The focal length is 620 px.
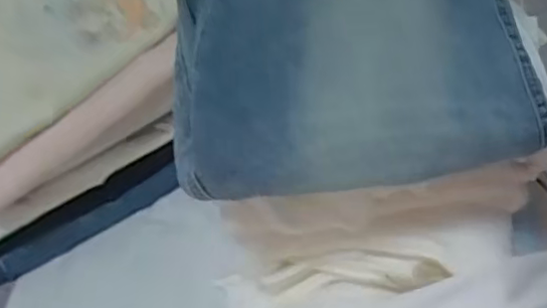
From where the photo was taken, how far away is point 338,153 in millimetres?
448

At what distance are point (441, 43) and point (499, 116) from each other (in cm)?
8.1

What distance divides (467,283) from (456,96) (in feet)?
0.560

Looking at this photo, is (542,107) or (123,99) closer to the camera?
(542,107)

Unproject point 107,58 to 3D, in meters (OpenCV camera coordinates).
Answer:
(-0.164, -0.099, 0.678)

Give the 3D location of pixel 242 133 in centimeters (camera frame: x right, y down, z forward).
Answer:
(-2.0, -1.5, 45.7)

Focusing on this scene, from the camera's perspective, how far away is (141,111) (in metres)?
0.664

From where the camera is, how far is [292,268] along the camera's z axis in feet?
2.001

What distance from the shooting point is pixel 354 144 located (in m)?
0.445

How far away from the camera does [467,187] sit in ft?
1.741

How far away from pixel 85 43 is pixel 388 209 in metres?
0.357

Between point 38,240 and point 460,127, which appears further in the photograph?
point 38,240

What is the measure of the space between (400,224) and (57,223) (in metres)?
0.358

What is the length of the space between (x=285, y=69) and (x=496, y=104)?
15.9cm

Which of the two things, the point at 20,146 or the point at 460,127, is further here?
the point at 20,146

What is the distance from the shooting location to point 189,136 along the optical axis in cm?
47.0

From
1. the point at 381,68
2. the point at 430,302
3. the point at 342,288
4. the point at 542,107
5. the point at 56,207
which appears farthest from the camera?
the point at 56,207

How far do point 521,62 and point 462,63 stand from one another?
0.046 m

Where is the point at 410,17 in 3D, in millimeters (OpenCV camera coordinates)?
(111, -110, 491)

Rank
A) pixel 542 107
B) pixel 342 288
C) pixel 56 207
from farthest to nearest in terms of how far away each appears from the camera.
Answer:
pixel 56 207
pixel 342 288
pixel 542 107

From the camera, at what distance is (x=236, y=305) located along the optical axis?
622 mm

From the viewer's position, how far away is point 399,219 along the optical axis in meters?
0.552

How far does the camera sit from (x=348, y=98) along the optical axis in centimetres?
45.9
